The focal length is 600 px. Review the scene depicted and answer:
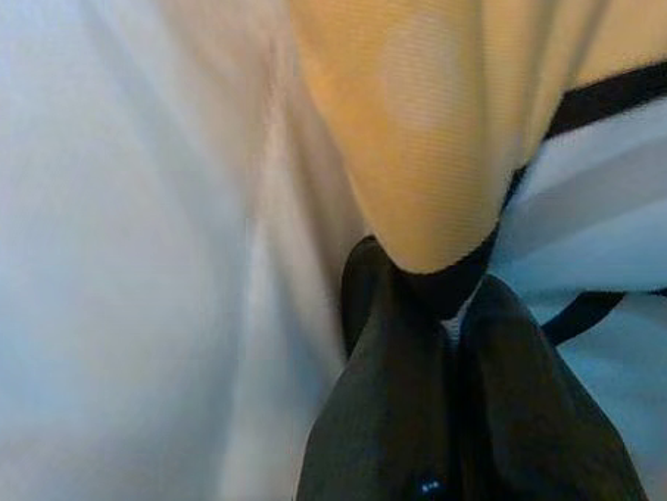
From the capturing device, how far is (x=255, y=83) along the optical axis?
0.289 ft

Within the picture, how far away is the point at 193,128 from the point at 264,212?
0.051 feet

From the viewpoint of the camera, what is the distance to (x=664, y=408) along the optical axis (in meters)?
0.108

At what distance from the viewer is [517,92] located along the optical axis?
0.067 metres

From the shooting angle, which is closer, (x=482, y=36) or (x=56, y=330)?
(x=482, y=36)

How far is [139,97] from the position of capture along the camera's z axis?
0.289 ft

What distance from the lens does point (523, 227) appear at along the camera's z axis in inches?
3.21

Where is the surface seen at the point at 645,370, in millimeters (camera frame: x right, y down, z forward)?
(56, 22, 102)

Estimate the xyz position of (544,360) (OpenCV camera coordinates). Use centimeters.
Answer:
(2.4, 1.2, 6.5)

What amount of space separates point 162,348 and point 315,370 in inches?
0.89

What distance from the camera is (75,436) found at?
7.9cm

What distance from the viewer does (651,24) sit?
72 millimetres

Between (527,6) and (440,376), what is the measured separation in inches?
1.64

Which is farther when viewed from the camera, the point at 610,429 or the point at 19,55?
the point at 19,55

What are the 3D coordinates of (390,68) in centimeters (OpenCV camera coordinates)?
(0.6, -1.8, 6.0)

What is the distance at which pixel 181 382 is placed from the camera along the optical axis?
8.3 centimetres

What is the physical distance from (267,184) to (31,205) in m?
0.031

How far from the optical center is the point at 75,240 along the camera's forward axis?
85 mm

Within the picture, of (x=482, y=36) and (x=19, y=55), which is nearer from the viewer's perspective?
(x=482, y=36)

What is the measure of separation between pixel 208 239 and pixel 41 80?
32 millimetres
